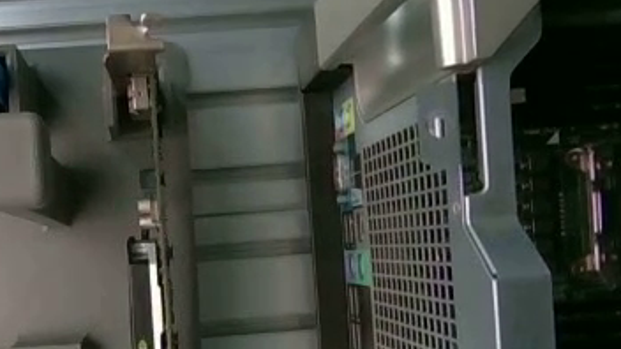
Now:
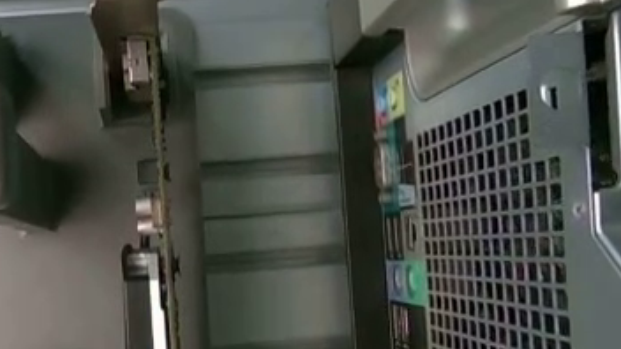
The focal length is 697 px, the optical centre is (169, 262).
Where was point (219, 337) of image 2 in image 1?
[207, 314]
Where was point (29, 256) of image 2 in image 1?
[50, 247]
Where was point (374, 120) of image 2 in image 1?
[334, 135]
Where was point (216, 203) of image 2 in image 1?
[205, 203]
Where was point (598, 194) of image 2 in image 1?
[468, 197]
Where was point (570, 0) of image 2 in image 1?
[445, 61]
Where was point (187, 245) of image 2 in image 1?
[180, 237]
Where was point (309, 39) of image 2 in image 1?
[282, 67]
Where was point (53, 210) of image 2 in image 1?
[69, 209]
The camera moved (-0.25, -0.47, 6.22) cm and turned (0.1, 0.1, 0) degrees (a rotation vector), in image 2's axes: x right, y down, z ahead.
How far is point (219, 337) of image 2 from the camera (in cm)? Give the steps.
Same point in image 1: (207, 314)
Lens distortion: small
With the camera's turn undone = (207, 314) rotated by (-0.1, -0.1, 0) degrees = (206, 315)
Parallax in y = 315 − 337 = -22 px
Pixels from centre = 315 − 262 = 53 px
Depth = (focal length × move down − pixels from centre × move ahead) ÷ parallax = (697 × (-0.47) − 53 × 6.22) ÷ (-22) = (-327.59 − 329.66) ÷ (-22) = -657.25 ÷ (-22) = 29.9 cm
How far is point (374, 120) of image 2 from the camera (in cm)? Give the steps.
Same point in image 1: (334, 135)
Lens distortion: small
With the camera's turn undone = (334, 135) rotated by (-0.1, -0.1, 0) degrees = (333, 136)
Parallax in x = 333 − 374 = -41 px
Pixels from centre = 333 − 169 = 164 px
Depth = (focal length × move right − pixels from centre × move ahead) ÷ parallax = (697 × (-0.25) − 164 × 6.22) ÷ (-41) = (-174.25 − 1020.08) ÷ (-41) = -1194.33 ÷ (-41) = 29.1 cm
